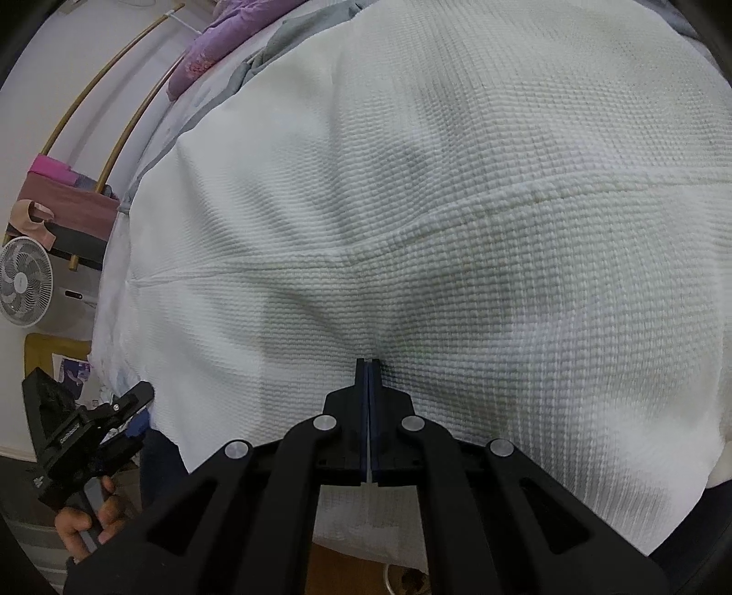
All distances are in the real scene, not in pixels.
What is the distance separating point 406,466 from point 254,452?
0.140ft

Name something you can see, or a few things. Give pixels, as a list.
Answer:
- fan (23, 279)

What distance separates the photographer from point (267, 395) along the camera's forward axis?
14.1cm

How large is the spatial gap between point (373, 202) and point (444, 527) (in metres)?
0.119

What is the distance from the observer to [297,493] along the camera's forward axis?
52 mm

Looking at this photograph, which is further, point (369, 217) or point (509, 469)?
point (369, 217)

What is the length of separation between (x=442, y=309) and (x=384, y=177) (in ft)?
0.208

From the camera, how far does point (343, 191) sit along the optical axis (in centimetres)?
12.8

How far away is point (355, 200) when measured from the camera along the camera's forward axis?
0.408 feet

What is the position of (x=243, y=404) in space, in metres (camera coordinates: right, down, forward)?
(-0.073, 0.062, 0.146)

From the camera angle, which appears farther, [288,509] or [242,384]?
[242,384]

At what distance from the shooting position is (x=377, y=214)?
11.8cm

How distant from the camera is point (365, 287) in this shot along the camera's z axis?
120mm

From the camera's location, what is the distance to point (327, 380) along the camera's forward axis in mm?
131

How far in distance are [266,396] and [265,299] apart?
0.053 meters

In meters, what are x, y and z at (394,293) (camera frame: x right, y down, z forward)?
(0.011, -0.002, 0.113)

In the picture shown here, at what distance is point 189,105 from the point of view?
0.460 metres

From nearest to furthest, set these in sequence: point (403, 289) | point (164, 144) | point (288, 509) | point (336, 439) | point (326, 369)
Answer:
1. point (288, 509)
2. point (336, 439)
3. point (403, 289)
4. point (326, 369)
5. point (164, 144)
